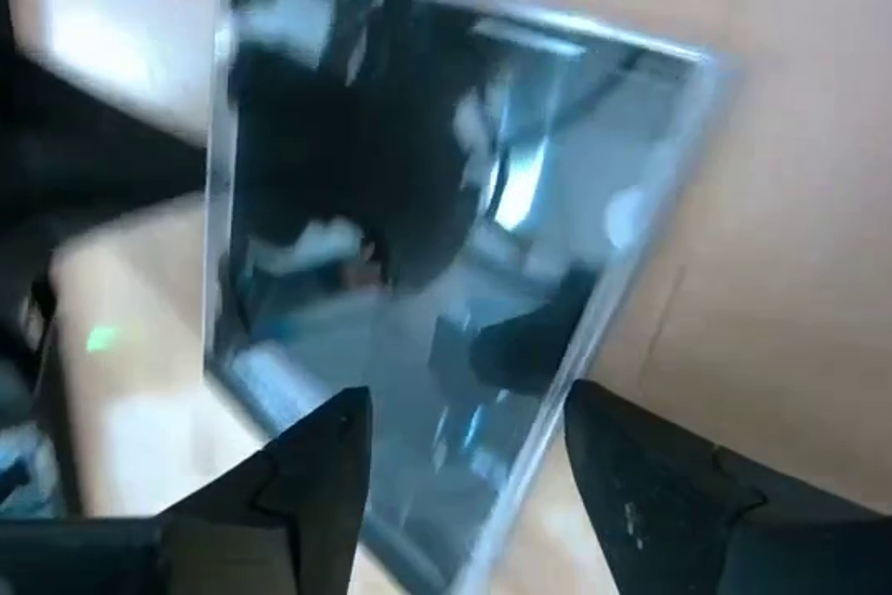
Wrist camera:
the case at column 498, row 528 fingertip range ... 3 cm.
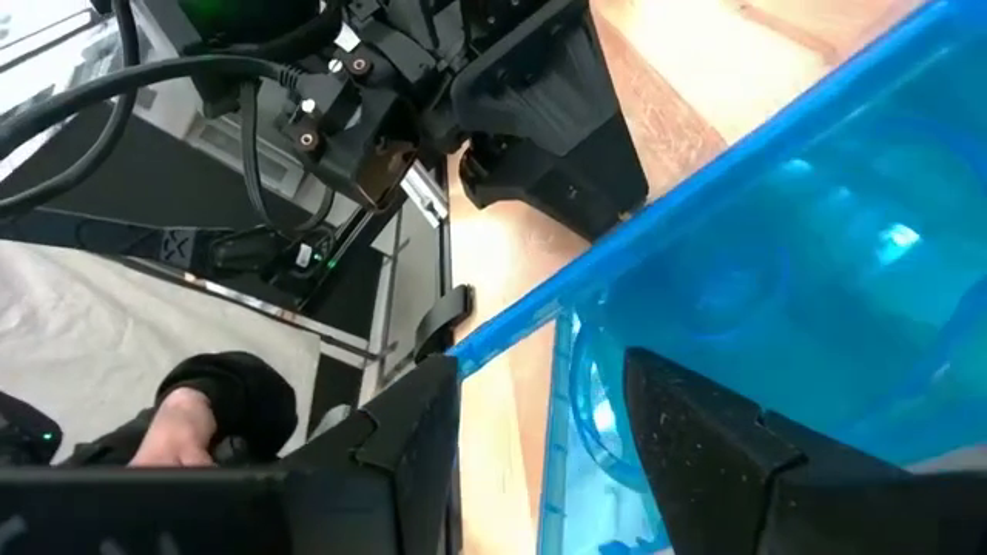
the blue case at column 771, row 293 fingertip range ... 9 cm.
